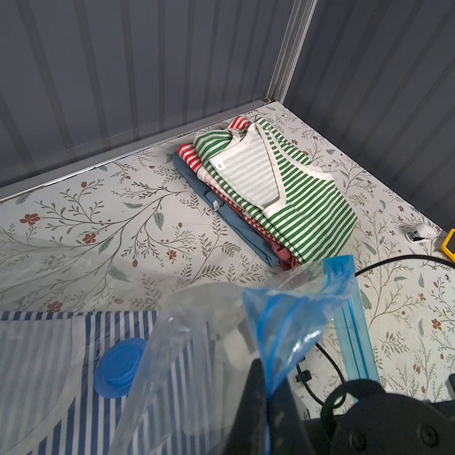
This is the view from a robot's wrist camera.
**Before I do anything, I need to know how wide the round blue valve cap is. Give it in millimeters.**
39 mm.

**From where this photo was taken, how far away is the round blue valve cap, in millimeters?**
257 mm.

